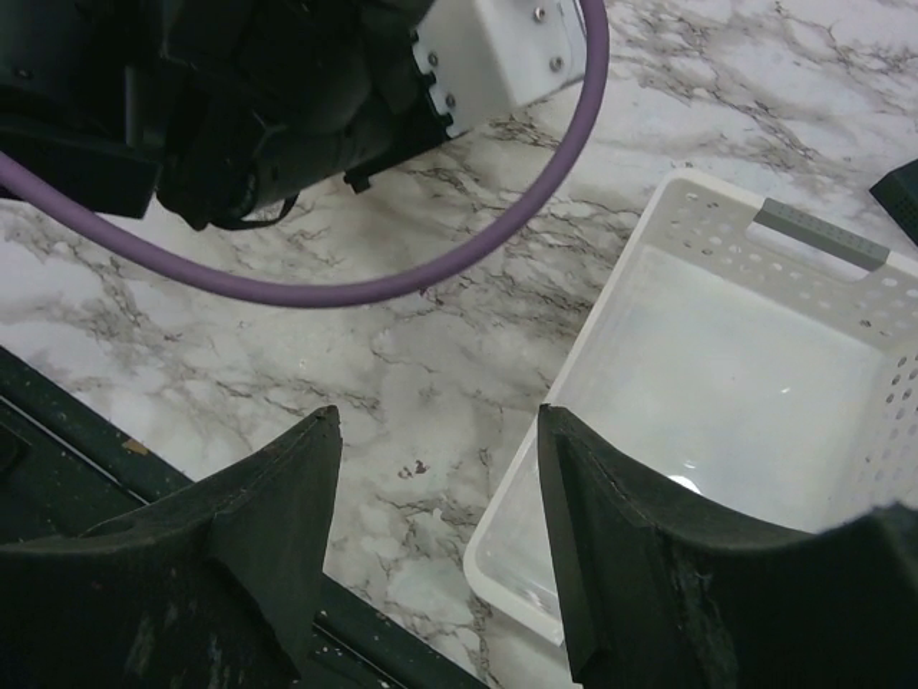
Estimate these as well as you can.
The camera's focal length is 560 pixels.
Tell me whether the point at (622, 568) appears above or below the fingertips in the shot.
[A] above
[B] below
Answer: B
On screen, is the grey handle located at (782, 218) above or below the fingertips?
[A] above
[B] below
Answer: A
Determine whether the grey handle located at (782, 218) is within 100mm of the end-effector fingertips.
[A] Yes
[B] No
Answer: B
